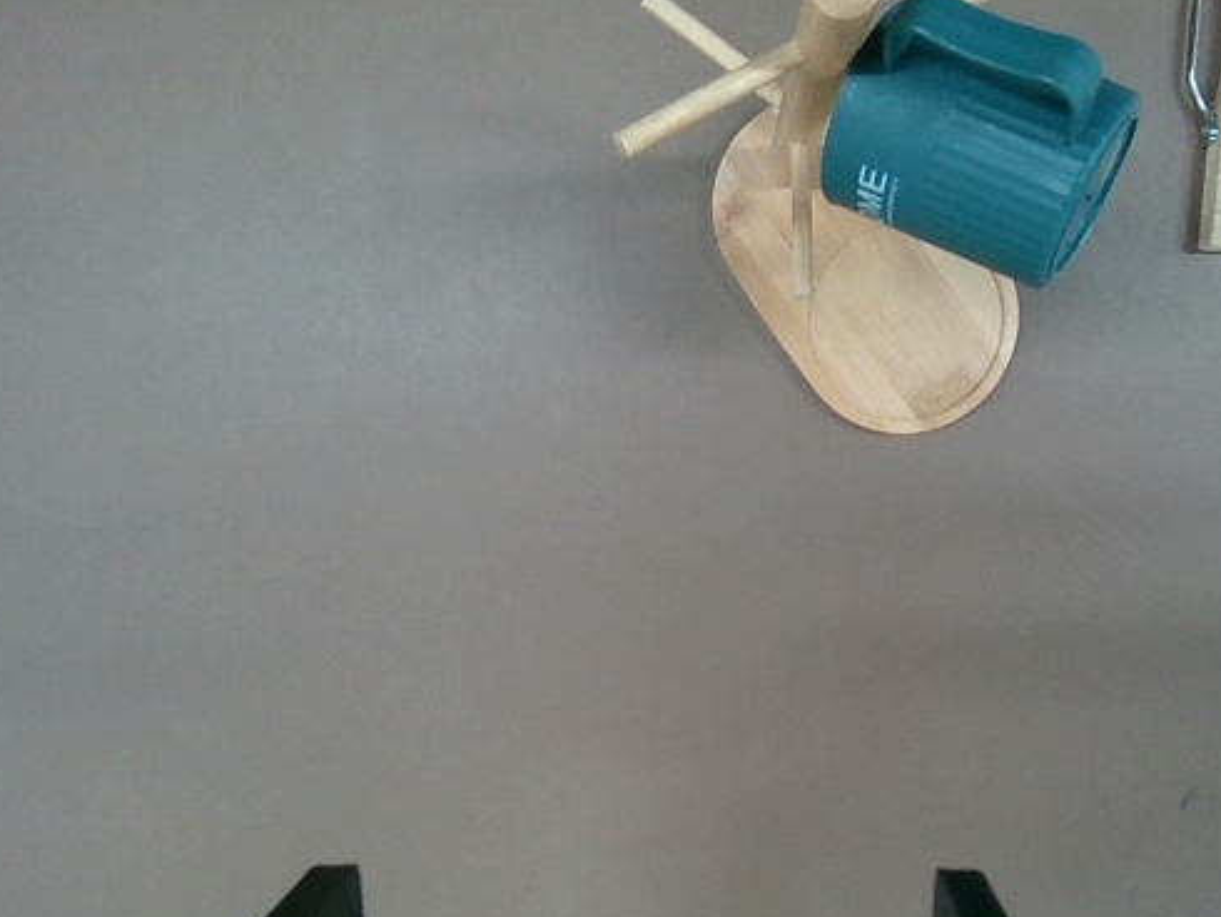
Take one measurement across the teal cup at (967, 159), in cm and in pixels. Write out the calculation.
Physical span: about 8.1 cm
Edges: (933, 242), (1024, 26)
Span in pixels = sqrt((1024 - 933)^2 + (242 - 26)^2) = 234 px
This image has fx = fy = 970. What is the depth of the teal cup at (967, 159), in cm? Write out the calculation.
Distance from the camera = focal length * physical span / span in pixels = 970 * 8.1 / 234 = 33.6 cm
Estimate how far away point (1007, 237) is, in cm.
35.7
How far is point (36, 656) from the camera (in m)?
0.65
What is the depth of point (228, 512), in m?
0.63
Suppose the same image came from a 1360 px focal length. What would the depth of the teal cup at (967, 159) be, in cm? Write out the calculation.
Distance from the camera = focal length * physical span / span in pixels = 1360 * 8.1 / 234 = 47.1 cm
